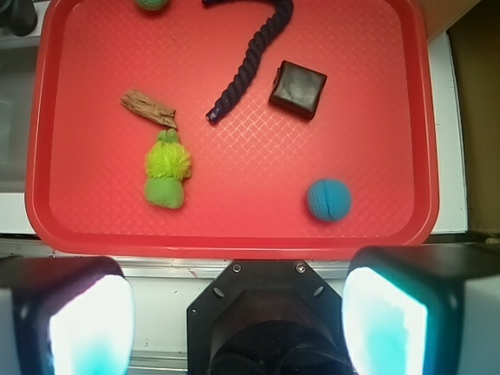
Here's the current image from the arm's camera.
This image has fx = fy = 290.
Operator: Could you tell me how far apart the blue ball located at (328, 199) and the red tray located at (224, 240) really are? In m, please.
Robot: Somewhere around 0.103 meters.
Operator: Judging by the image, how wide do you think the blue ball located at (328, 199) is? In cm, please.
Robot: I'd estimate 4.1 centimeters.
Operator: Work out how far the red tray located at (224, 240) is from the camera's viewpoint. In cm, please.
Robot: It's roughly 27.2 centimeters from the lens.
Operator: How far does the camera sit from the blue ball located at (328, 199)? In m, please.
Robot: I'd estimate 0.255 meters.
